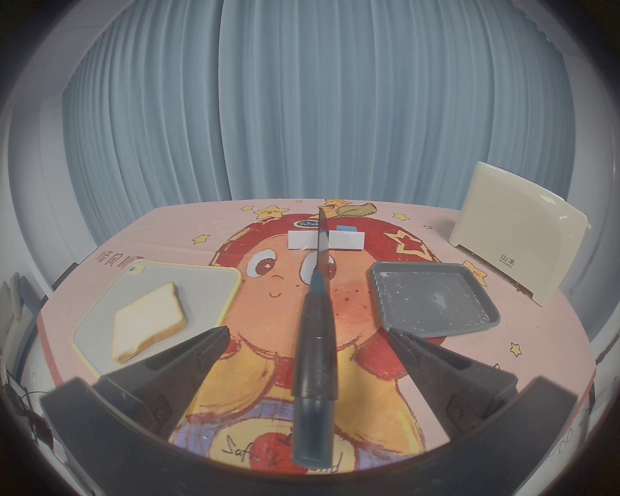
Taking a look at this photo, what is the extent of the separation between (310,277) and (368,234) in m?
0.148

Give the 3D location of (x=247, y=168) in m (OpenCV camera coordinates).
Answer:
(-0.364, -0.460, 0.888)

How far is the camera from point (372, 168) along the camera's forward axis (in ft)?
2.696

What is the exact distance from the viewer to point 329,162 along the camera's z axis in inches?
32.86

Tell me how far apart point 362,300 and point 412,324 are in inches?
2.27

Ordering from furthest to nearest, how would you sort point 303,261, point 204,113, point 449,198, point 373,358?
point 449,198
point 204,113
point 303,261
point 373,358

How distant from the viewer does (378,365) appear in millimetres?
117

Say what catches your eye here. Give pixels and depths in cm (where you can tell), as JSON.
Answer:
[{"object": "knife", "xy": [315, 362], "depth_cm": 7.6}, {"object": "dark tray", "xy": [432, 300], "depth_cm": 16.0}, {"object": "white tape strip", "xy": [300, 240], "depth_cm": 25.3}, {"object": "cream toaster", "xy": [519, 230]}]

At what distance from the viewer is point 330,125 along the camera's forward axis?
728 millimetres

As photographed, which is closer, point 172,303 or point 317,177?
point 172,303

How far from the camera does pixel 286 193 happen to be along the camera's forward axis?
0.967 meters

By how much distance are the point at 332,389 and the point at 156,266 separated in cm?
31.5

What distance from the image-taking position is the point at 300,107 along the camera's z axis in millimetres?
684

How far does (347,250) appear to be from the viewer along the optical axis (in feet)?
0.833

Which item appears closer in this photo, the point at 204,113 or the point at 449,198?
the point at 204,113

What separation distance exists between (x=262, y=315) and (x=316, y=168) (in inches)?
34.01

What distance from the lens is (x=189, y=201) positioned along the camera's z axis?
1.034 meters

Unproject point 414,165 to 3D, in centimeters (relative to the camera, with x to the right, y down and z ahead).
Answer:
(58.5, -46.1, 78.9)
